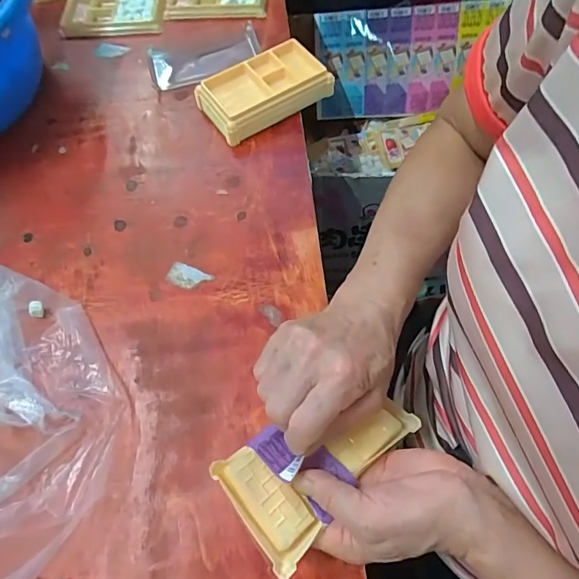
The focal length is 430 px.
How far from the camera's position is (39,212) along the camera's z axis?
466 mm

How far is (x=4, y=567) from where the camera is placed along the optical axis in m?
0.287

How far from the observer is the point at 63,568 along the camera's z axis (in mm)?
304

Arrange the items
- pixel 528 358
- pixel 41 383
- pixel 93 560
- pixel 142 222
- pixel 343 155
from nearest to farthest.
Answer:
1. pixel 528 358
2. pixel 93 560
3. pixel 41 383
4. pixel 142 222
5. pixel 343 155

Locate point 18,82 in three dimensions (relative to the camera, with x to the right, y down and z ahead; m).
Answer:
(-0.302, -0.230, 0.496)

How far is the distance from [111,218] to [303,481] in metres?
0.328

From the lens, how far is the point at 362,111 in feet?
2.824

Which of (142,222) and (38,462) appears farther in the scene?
(142,222)

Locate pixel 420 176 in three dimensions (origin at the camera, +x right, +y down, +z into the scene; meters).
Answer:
(0.106, -0.091, 0.355)

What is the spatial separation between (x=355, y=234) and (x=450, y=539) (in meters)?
0.555

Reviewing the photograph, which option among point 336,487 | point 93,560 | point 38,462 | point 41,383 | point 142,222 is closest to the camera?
point 336,487

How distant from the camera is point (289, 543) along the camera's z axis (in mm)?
258

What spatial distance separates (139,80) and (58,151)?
13.8 cm

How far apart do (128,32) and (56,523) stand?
58.5cm

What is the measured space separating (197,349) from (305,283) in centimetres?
11.6

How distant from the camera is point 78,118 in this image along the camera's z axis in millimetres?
528

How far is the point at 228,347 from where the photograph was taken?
38.2 centimetres

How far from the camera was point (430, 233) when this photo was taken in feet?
1.114

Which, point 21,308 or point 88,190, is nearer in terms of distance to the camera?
point 21,308

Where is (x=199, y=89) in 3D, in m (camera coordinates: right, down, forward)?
(-0.101, -0.224, 0.501)

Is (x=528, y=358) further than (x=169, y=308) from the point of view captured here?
No

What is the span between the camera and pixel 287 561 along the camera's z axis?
0.254 metres

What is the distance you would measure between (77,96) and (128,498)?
0.471m
